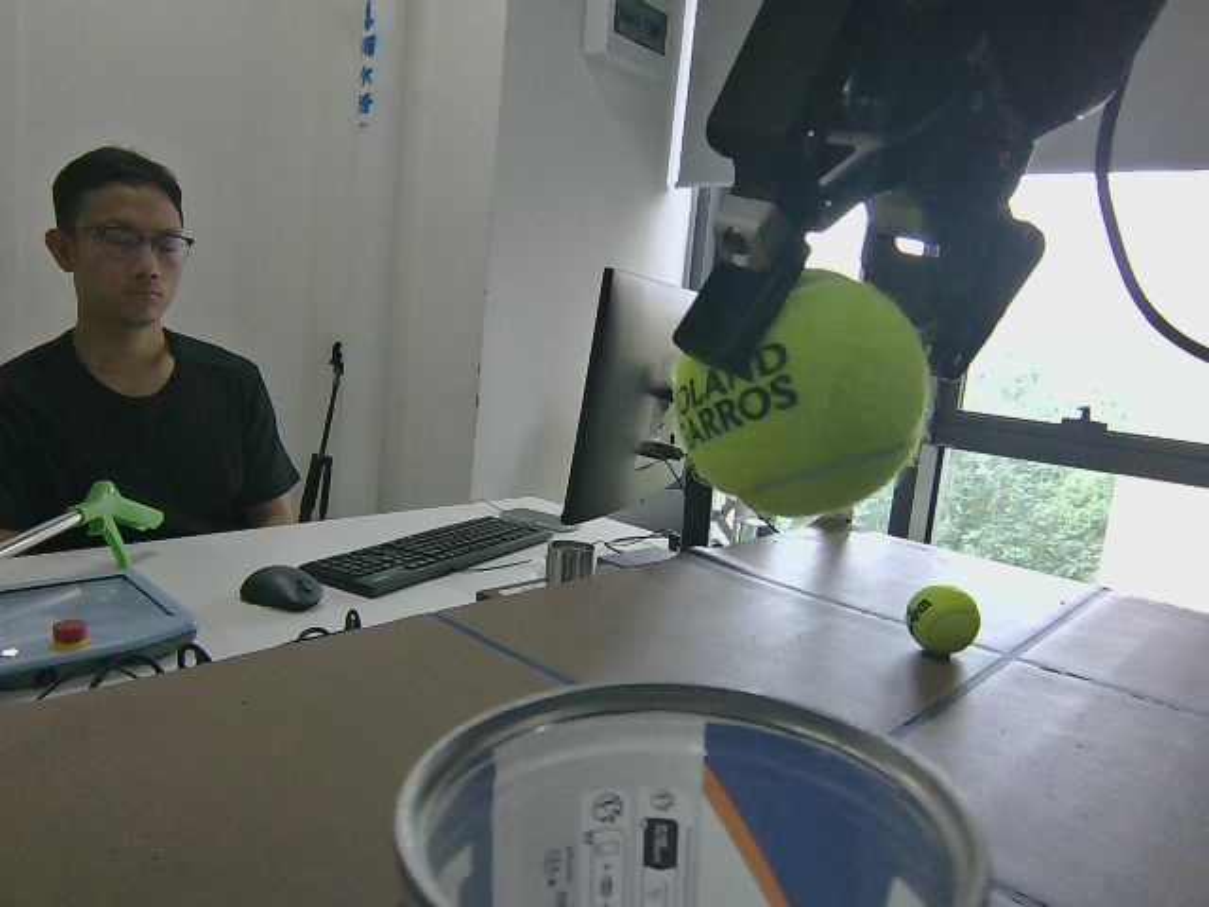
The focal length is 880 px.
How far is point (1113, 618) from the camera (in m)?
1.023
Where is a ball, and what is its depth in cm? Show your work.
Pixel: (803, 433)
Edges: (702, 476), (914, 329)
Size in pixels = sqrt((914 - 702)^2 + (476 - 329)^2) = 258 px
Physical size: about 6.7 cm
Depth = focal length * physical size / size in pixels = 880 * 6.7 / 258 = 22.9 cm
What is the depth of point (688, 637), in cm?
83.0
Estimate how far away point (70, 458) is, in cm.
135.8
